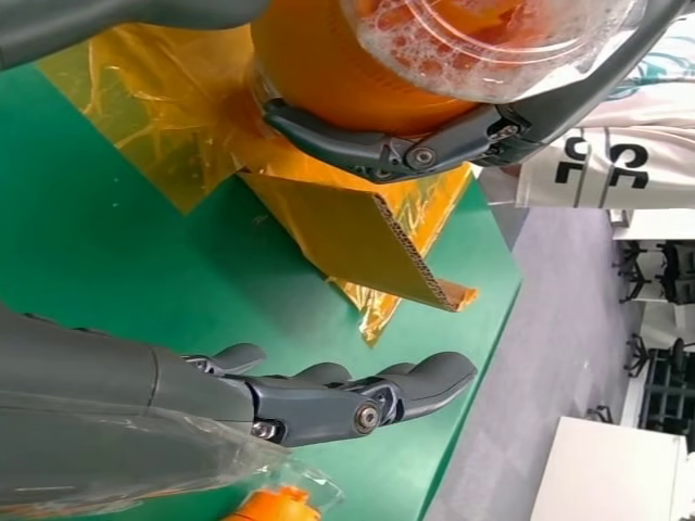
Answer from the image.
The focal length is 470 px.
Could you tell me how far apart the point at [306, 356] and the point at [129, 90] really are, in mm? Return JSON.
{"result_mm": 258}

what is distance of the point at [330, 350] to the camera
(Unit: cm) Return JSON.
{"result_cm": 45.1}

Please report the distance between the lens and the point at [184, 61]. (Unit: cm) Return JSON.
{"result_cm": 32.3}

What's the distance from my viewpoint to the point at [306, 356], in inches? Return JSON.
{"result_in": 16.8}

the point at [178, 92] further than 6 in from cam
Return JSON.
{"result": true}

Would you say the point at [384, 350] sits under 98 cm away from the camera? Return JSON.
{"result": true}

